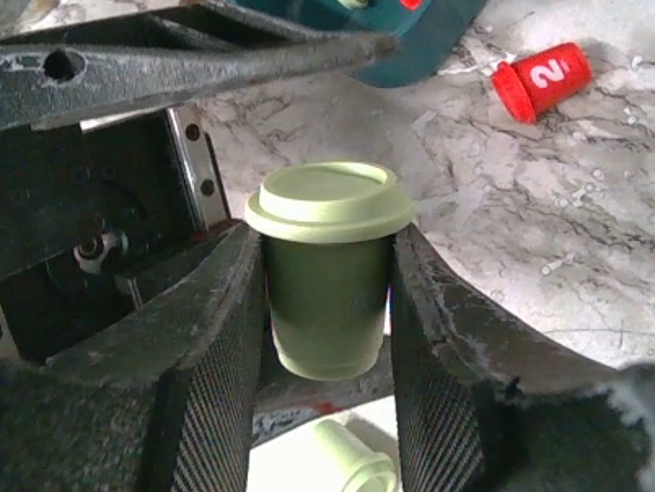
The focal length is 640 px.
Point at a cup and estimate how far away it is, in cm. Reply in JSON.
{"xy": [328, 217], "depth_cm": 12.5}
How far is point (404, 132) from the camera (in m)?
0.384
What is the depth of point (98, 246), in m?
0.202
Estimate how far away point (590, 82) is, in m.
0.338
